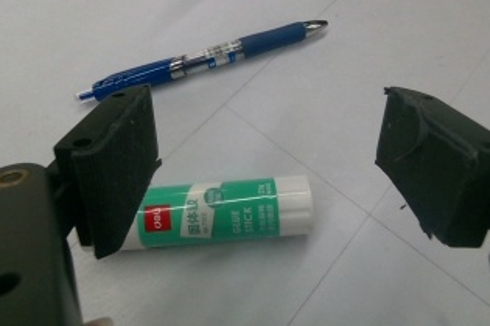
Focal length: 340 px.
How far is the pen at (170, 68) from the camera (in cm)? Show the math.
Physical size: about 14.8 cm
Endpoints: (76, 95), (325, 26)
Apparent size = sqrt((325 - 76)^2 + (95 - 26)^2) = 258 px
Depth = focal length * physical size / apparent size = 340 * 14.8 / 258 = 19.5 cm
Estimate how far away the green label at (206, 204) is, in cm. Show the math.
Physical size: about 2.4 cm
Endpoints: (205, 183), (209, 242)
Apparent size = sqrt((209 - 205)^2 + (242 - 183)^2) = 59 px
Depth = focal length * physical size / apparent size = 340 * 2.4 / 59 = 13.8 cm
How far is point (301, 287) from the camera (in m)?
0.141
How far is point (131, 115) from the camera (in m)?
0.092
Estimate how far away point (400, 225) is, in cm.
15.1
